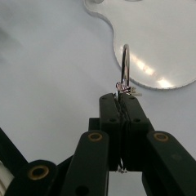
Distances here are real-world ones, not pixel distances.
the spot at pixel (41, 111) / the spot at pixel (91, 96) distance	104 mm
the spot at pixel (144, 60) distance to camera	296 mm
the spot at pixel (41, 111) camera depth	347 mm
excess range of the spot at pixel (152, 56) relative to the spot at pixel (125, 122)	208 mm
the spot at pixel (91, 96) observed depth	326 mm
